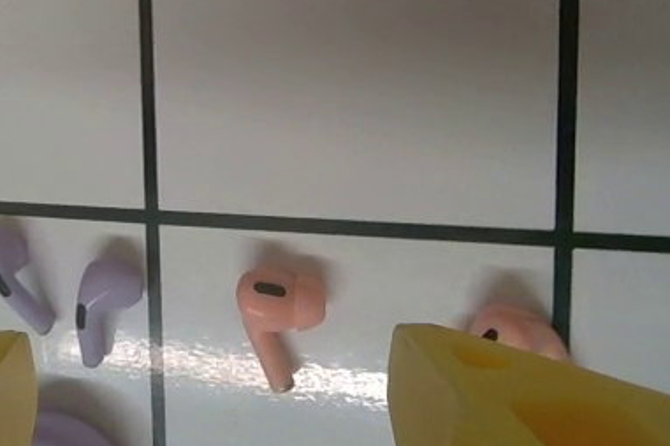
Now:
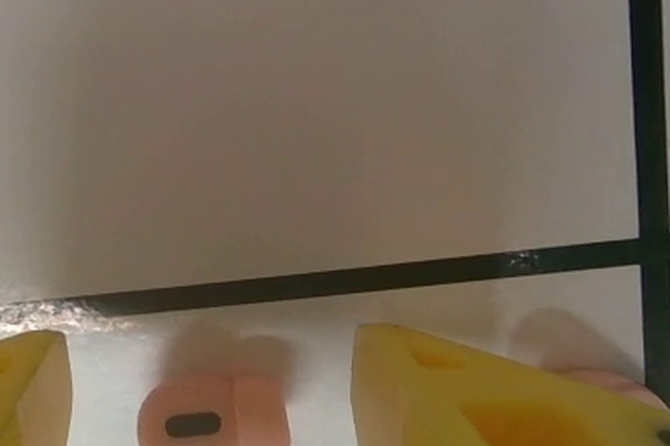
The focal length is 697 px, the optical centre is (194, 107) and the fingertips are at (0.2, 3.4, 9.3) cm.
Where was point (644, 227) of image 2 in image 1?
[558, 224]
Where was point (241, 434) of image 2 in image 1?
[297, 303]
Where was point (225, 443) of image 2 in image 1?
[287, 305]
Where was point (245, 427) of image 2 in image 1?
[299, 300]
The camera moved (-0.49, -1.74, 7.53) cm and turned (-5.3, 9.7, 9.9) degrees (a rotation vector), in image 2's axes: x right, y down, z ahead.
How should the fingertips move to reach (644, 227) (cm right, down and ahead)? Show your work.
Same point in image 1: (558, 224)
Lens distortion: small
Without the rotation = (558, 224) rotated by (5.3, -9.7, -9.9) degrees = (425, 103)
Disparity in x = 425 - 644 = -219 px
Pixels from centre = 425 - 194 = 231 px
Depth = (focal length * move right - pixels from centre * move ahead) / disparity = (697 * (-0.49) - 231 * 7.53) / (-219) = (-341.53 - 1739.43) / (-219) = -2080.96 / (-219) = 9.5 cm
Right of the camera = (x - centre x) * depth / focal length = (644 - 194) * 9.5 / 697 = 6.1 cm
Down from the camera = (y - centre y) * depth / focal length = (227 - 107) * 9.5 / 697 = 1.6 cm
Offset = (right, down, depth) - fingertips = (6.1, 1.6, 9.5) - (0.2, 3.4, 9.3) = (5.9, -1.8, 0.2) cm
Between the fingers? no
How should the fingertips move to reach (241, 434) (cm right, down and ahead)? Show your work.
Same point in image 1: (297, 303)
Lens distortion: small
Without the rotation = (297, 303) rotated by (5.3, -9.7, -9.9) degrees = (203, 223)
Disparity in y = 223 - 434 = -211 px
Pixels from centre = 223 - 107 = 116 px
Depth = (focal length * move down - pixels from centre * move ahead) / disparity = (697 * (-1.74) - 116 * 7.53) / (-211) = (-1212.78 - 873.48) / (-211) = -2086.26 / (-211) = 9.9 cm
Right of the camera = (x - centre x) * depth / focal length = (241 - 194) * 9.9 / 697 = 0.7 cm
Down from the camera = (y - centre y) * depth / focal length = (434 - 107) * 9.9 / 697 = 4.6 cm
Offset = (right, down, depth) - fingertips = (0.7, 4.6, 9.9) - (0.2, 3.4, 9.3) = (0.5, 1.2, 0.6) cm
Between the fingers? maybe
